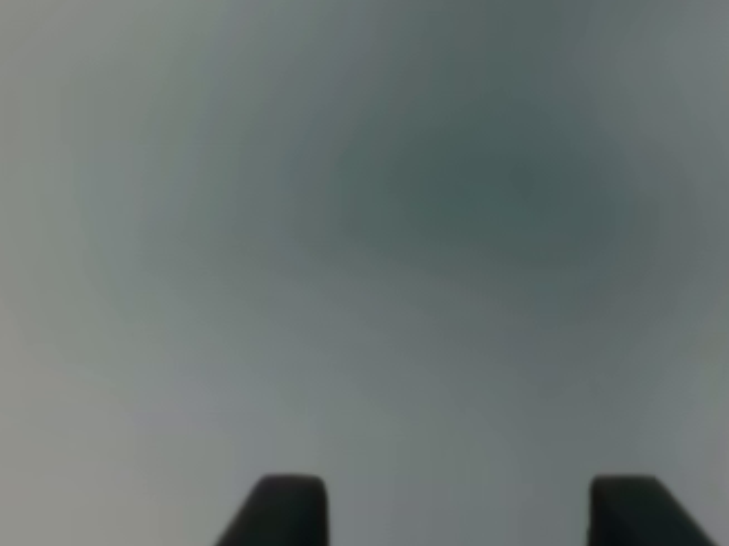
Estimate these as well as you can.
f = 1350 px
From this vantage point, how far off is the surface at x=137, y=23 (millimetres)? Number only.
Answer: 298
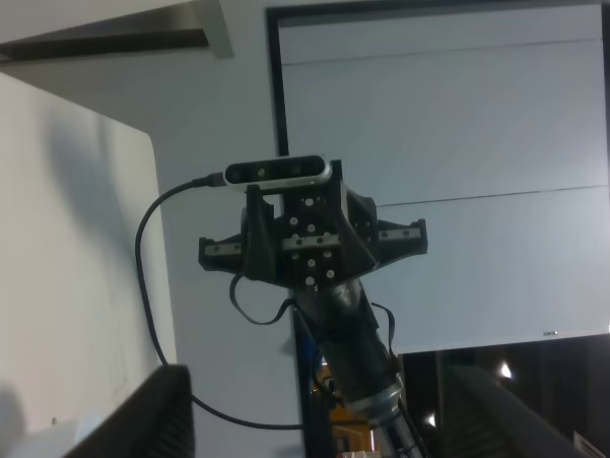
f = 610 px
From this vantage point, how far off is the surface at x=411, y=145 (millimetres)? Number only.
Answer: 1228
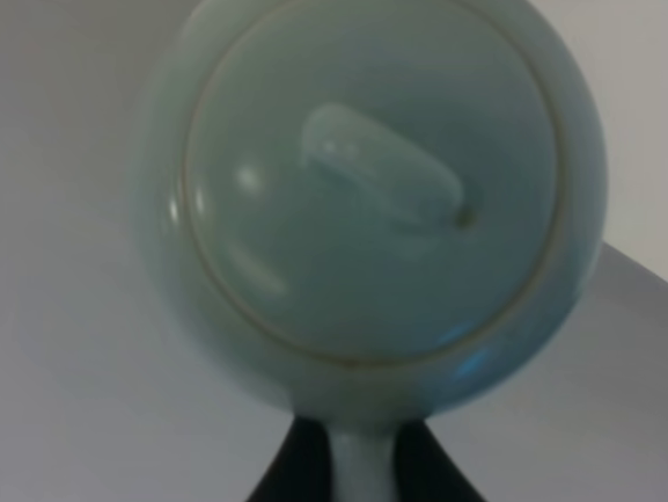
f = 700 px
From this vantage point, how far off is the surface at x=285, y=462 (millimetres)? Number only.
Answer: 102
